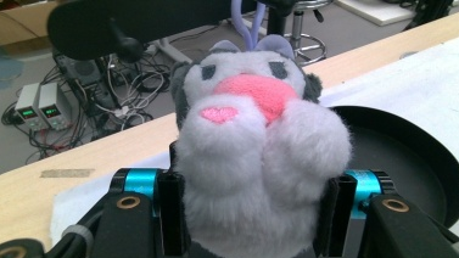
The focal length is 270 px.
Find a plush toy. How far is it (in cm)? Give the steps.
Pixel: (263, 144)
Edge pixels: (177, 162), (349, 140)
Size in pixels = √((349 - 177)² + (162 - 140)²) = 173 px
Actual size ≈ 5.1 cm
Distance from the camera = focal length × actual size / size in pixels = 270 × 5.1 / 173 = 8.0 cm
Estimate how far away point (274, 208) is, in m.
0.076
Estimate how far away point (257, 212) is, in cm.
7.4
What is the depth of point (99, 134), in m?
1.268
